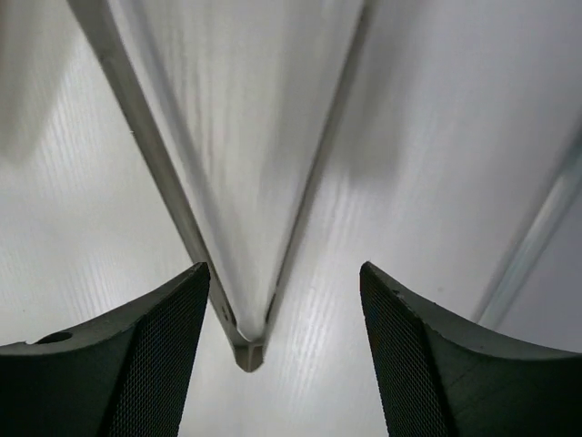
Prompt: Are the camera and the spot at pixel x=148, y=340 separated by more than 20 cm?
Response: No

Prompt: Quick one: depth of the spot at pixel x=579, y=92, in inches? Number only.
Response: 5.9

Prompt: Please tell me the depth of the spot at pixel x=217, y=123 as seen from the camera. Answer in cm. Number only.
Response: 16.6

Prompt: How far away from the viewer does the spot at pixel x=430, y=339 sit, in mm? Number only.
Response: 77

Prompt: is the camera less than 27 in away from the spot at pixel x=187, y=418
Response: Yes

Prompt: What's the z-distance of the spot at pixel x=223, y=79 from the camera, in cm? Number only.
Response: 15.6

